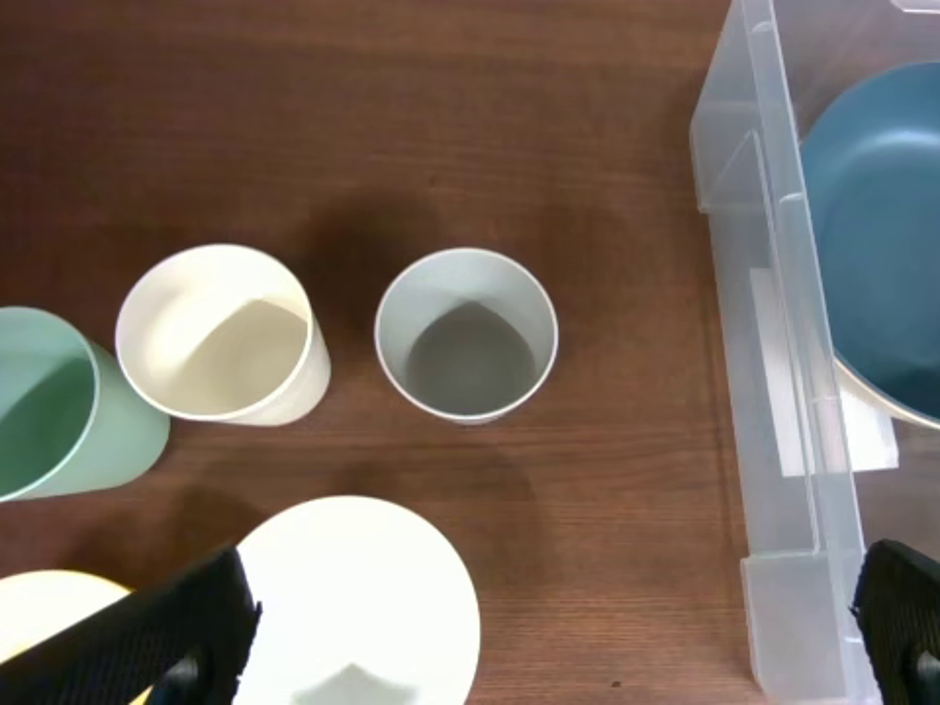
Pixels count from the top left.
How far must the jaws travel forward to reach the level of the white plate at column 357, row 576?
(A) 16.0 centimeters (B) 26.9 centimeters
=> A
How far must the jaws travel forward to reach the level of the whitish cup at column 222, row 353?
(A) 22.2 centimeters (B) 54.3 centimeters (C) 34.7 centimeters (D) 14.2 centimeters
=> A
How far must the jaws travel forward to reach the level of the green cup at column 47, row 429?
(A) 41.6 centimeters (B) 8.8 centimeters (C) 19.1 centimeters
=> C
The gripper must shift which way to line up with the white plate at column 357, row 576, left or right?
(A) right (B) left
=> B
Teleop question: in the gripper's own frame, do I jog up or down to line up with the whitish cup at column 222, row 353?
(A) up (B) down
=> B
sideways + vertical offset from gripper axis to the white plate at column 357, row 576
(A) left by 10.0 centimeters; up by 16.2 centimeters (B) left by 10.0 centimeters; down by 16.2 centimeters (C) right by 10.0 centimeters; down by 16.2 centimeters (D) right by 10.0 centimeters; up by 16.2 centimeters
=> B
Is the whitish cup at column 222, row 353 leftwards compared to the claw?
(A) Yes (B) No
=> A
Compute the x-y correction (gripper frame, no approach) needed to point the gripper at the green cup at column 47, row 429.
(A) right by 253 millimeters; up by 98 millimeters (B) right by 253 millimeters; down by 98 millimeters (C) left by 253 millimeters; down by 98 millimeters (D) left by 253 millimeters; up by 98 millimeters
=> C
